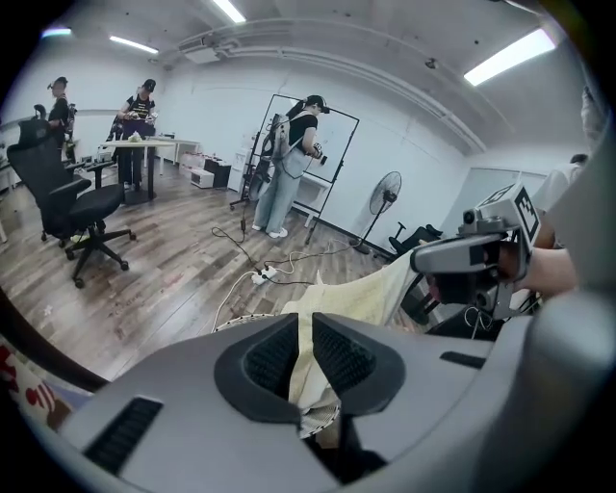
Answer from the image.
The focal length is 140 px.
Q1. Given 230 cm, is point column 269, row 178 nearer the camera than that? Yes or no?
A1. Yes

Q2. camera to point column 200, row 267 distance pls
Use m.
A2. Estimated at 0.969 m.

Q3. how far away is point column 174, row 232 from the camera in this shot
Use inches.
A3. Close to 44.2 in.

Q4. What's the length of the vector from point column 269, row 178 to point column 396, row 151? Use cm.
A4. That's roughly 237.4 cm.

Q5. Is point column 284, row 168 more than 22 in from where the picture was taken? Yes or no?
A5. Yes

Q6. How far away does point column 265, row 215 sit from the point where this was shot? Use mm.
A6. It's 1667 mm away.

